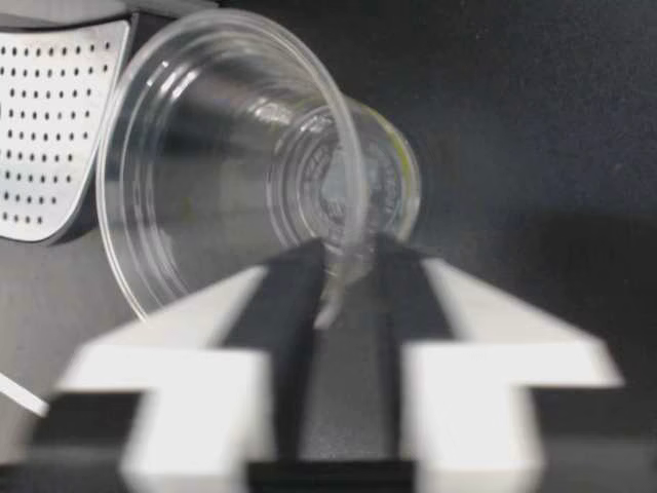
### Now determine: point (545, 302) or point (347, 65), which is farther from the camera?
Point (347, 65).

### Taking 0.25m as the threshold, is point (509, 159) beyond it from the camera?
No.

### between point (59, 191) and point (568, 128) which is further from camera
Point (59, 191).

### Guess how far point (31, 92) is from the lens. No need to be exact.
Approx. 0.28m.

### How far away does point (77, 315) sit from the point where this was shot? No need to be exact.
Approx. 0.32m.

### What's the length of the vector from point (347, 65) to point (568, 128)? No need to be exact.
Approx. 0.08m.

